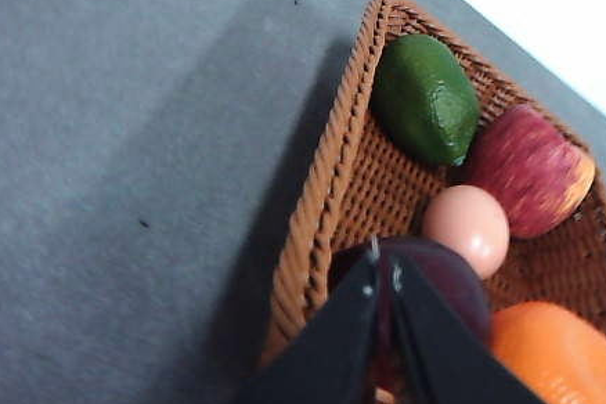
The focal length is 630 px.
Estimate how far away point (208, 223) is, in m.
0.262
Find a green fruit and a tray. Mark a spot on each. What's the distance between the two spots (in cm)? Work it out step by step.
Green fruit: at (425, 105), depth: about 35.4 cm
Tray: at (364, 188), depth: about 32.9 cm
Gap in the image plane: about 5.5 cm
Depth gap = 35.4 - 32.9 = 2.5 cm
Total distance = sqrt(gap in the image plane^2 + depth gap^2) = sqrt(5.5^2 + 2.5^2) = 6.0 cm
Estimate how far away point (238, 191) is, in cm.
28.5
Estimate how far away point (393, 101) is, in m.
0.365
